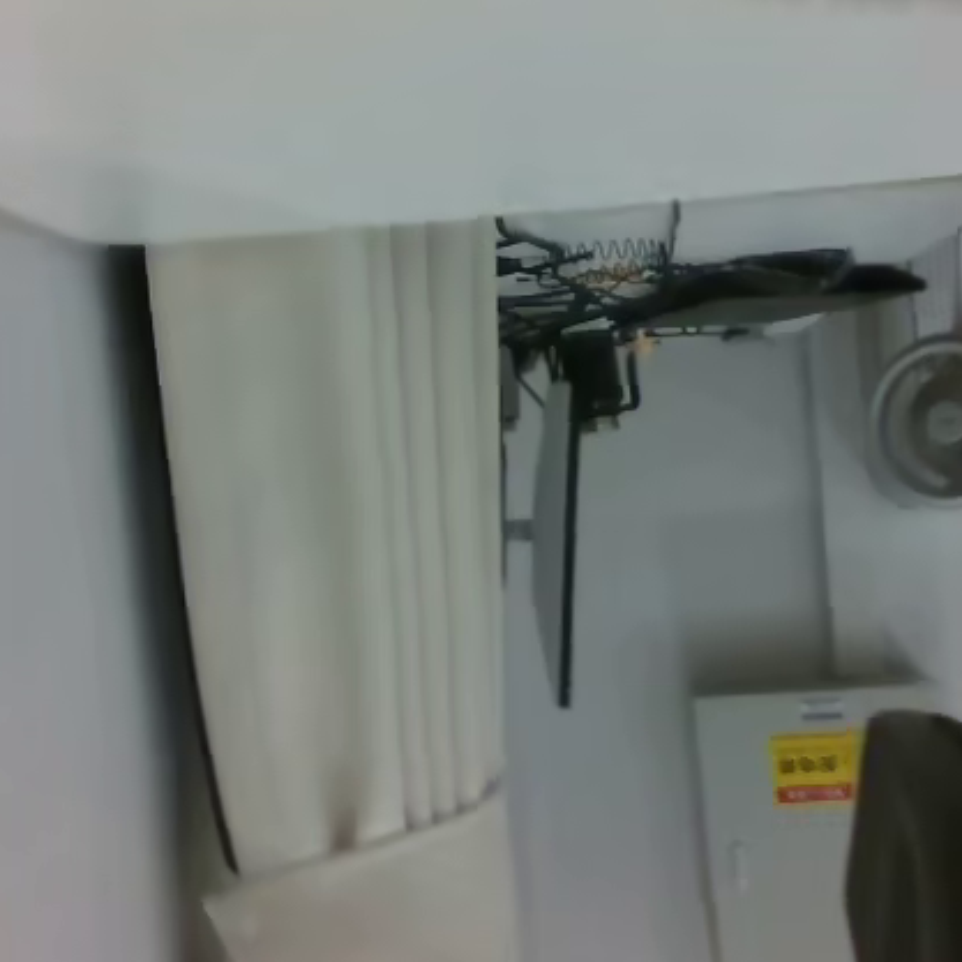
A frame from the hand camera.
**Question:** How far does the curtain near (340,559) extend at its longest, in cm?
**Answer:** I'd put the curtain near (340,559) at 31.8 cm.

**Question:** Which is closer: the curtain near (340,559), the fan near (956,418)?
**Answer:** The curtain sits closer.

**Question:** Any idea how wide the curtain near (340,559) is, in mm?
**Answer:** It measures about 175 mm.

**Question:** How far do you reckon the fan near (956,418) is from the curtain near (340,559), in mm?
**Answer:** approx 2107 mm

